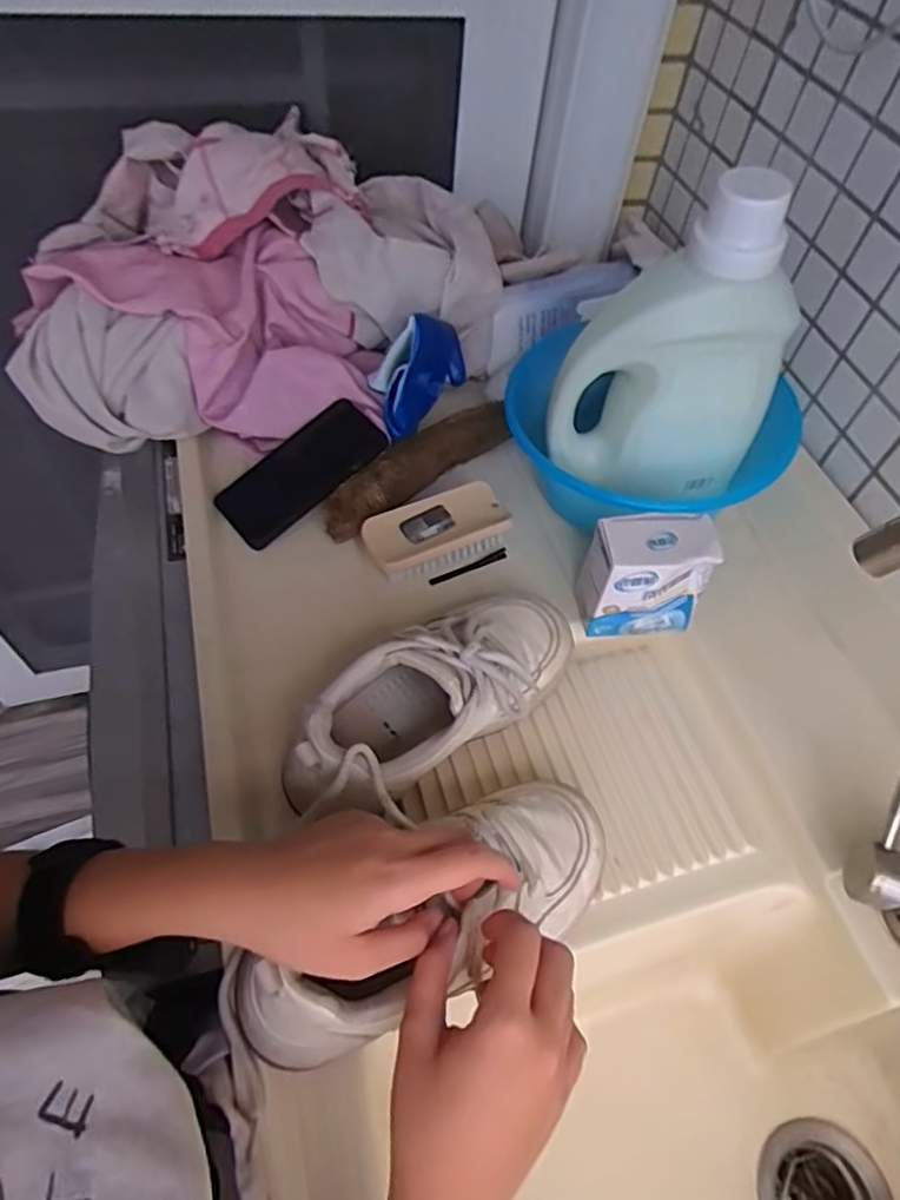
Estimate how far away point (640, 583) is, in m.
0.536
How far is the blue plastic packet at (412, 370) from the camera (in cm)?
64.2
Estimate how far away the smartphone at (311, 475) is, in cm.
63.6
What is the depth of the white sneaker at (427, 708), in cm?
49.0
